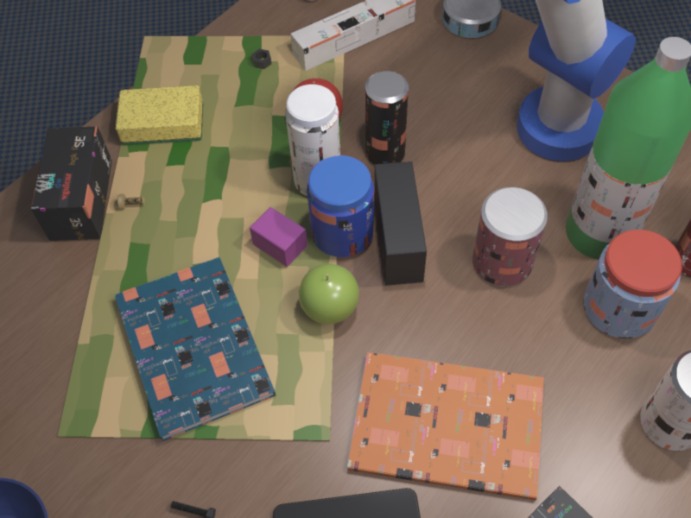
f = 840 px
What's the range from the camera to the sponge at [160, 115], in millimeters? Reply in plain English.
Maybe 1133 millimetres.

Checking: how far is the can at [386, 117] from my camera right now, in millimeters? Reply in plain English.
Depth: 1034 millimetres.

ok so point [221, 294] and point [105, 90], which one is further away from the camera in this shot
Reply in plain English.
It would be point [105, 90].

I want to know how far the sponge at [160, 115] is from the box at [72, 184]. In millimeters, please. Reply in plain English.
The distance is about 168 millimetres.

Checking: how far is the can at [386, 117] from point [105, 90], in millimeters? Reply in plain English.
That's roughly 1327 millimetres.

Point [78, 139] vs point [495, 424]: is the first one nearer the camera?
no

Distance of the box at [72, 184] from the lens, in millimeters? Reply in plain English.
It's about 1030 millimetres away.

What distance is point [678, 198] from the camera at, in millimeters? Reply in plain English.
Roughly 1085 millimetres from the viewpoint.

